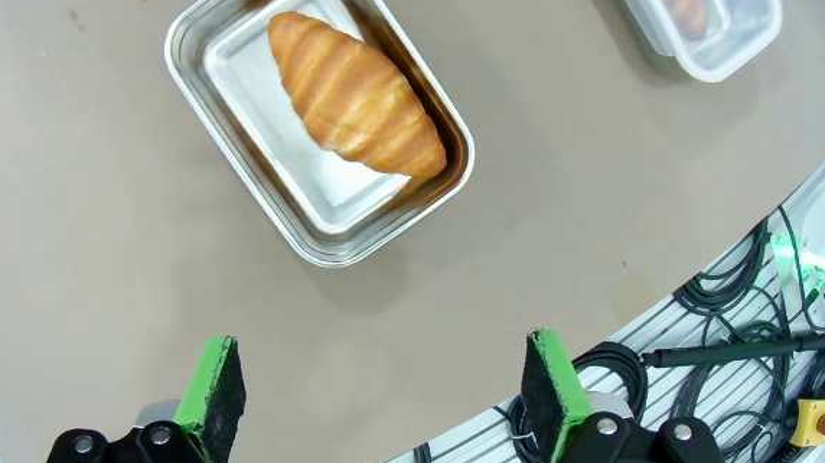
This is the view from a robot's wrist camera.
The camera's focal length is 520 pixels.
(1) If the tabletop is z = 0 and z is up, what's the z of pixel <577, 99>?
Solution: ~0 millimetres
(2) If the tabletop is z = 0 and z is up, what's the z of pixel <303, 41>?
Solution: ~33 millimetres
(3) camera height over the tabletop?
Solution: ~363 millimetres
